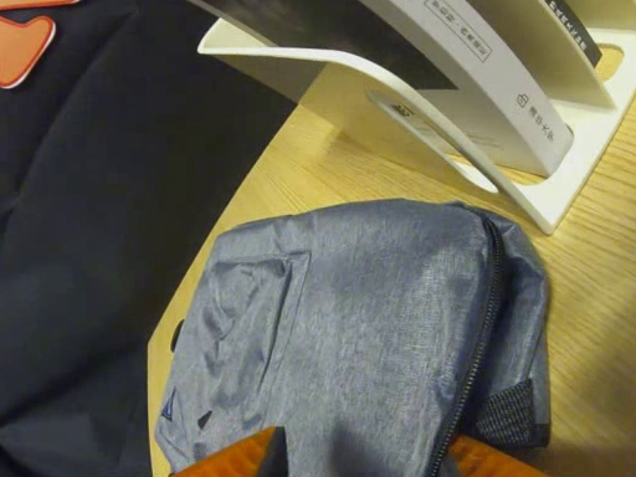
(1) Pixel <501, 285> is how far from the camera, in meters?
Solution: 0.162
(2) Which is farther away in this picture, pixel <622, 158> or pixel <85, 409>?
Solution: pixel <85, 409>
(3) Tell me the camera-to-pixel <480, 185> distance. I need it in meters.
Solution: 0.212
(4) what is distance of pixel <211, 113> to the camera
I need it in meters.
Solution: 0.579
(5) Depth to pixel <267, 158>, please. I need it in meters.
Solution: 0.626
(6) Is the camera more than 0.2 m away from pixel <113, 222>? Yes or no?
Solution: Yes
